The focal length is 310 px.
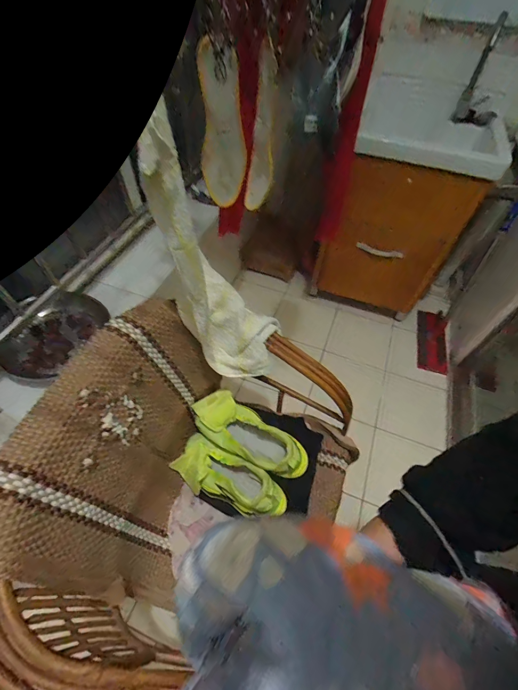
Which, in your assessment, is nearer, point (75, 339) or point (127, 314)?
point (127, 314)

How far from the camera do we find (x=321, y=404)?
78.0cm

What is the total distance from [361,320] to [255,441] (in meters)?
1.375

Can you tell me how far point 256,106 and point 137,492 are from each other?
0.762 metres

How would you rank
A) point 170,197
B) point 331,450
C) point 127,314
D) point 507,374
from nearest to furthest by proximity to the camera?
point 170,197 → point 127,314 → point 331,450 → point 507,374

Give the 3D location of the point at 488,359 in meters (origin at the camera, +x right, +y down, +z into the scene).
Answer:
(1.048, 0.067, 1.433)

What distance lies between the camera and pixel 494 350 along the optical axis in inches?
54.29

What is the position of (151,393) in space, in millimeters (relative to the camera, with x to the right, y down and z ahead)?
(-219, 99, 635)

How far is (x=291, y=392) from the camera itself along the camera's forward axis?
792 mm

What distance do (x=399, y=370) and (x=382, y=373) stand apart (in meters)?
0.269

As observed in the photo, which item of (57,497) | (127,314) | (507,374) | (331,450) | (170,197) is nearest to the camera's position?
(170,197)

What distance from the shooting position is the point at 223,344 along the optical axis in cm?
70.0

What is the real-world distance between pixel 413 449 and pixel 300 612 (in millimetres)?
1342

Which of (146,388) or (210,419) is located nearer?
(146,388)

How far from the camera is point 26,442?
44.5 centimetres

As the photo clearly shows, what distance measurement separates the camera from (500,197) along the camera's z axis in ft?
4.686

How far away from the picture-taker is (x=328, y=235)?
1.568 m

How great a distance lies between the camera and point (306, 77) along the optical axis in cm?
43.7

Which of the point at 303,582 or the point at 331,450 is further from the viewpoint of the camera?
the point at 331,450

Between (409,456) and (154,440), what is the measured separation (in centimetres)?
108.8

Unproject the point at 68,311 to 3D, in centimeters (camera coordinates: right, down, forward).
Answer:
(-55.9, -9.8, 92.0)

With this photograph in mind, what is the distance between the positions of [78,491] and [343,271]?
5.521 ft

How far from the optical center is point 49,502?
45.5 centimetres
